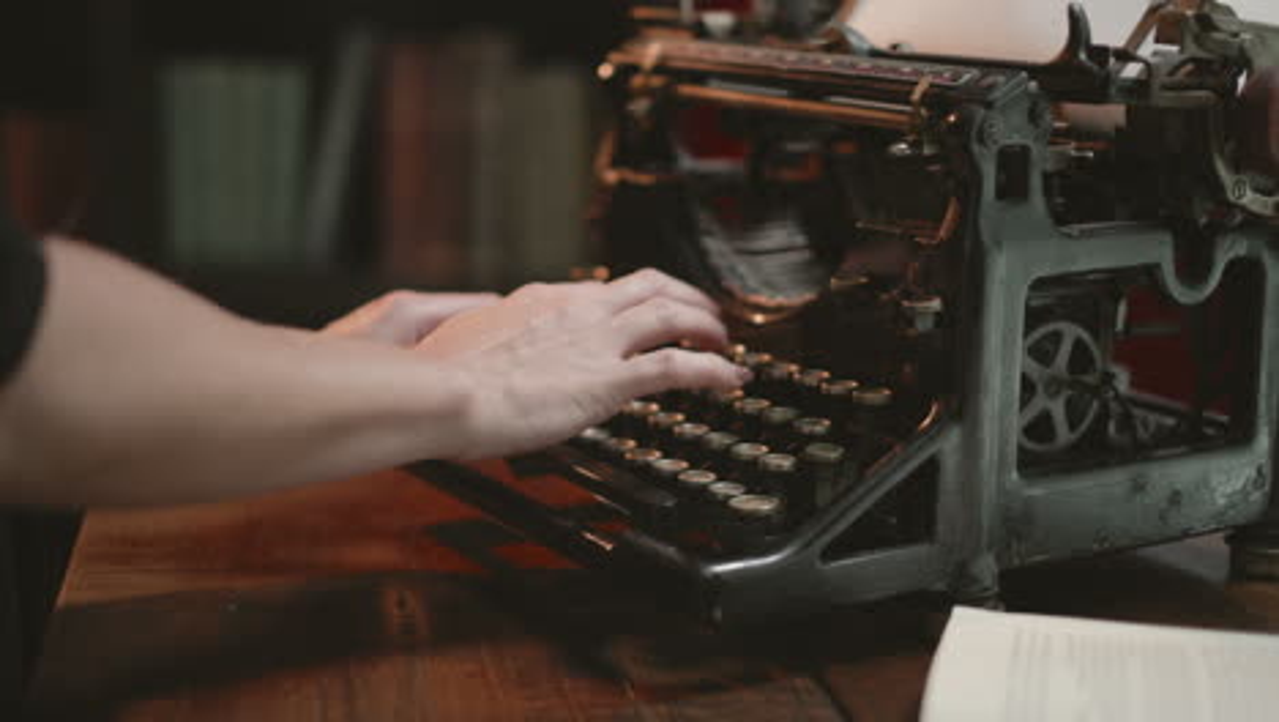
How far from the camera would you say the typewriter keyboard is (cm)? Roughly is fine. around 111 centimetres
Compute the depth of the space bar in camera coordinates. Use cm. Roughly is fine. around 110 centimetres
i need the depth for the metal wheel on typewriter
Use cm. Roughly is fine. around 114 centimetres
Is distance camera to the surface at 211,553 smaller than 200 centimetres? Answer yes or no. yes
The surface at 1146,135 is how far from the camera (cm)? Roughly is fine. around 114 centimetres
